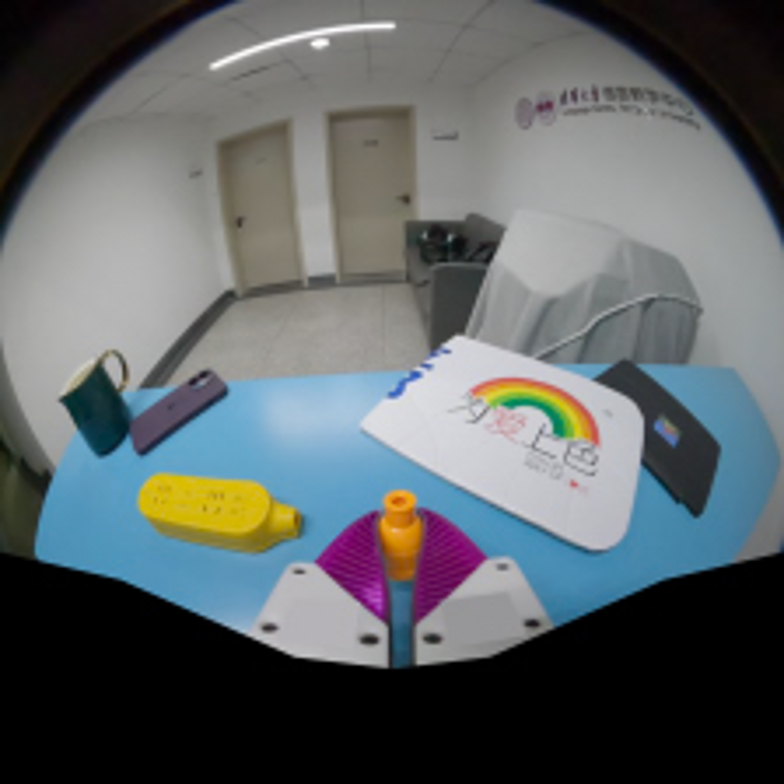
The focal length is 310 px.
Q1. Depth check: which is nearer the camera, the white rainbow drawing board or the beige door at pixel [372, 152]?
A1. the white rainbow drawing board

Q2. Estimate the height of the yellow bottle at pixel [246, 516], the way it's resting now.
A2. ~33 millimetres

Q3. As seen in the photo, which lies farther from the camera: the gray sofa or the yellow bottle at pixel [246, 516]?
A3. the gray sofa

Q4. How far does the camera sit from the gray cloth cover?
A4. ~620 millimetres

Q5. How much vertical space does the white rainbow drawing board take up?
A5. ~18 millimetres

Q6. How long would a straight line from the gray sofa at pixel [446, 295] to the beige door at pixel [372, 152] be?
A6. ~2351 millimetres

